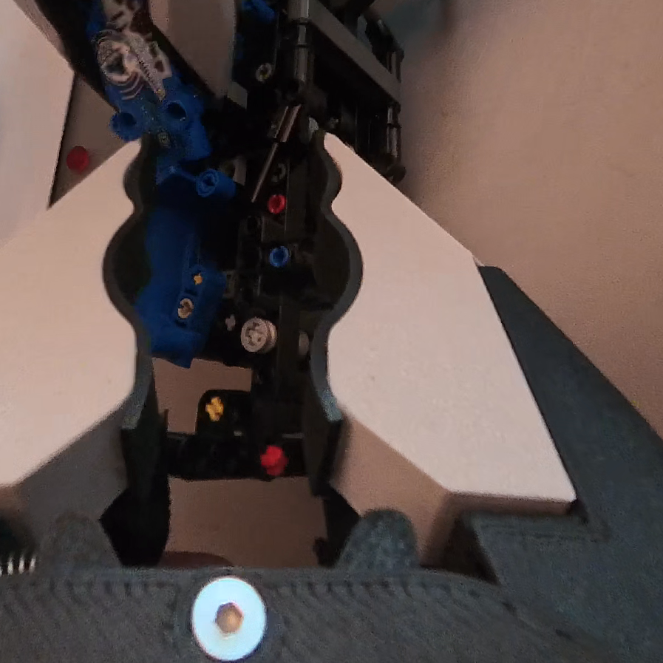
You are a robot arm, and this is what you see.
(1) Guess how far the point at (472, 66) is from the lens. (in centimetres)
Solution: 19.3 cm
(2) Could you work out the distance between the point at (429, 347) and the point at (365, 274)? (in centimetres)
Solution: 1.6 cm
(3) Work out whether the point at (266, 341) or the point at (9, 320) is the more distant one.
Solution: the point at (266, 341)
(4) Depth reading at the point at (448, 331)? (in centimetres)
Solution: 8.7 cm
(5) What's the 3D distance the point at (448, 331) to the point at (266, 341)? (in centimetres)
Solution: 5.2 cm
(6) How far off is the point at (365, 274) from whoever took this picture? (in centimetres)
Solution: 9.4 cm
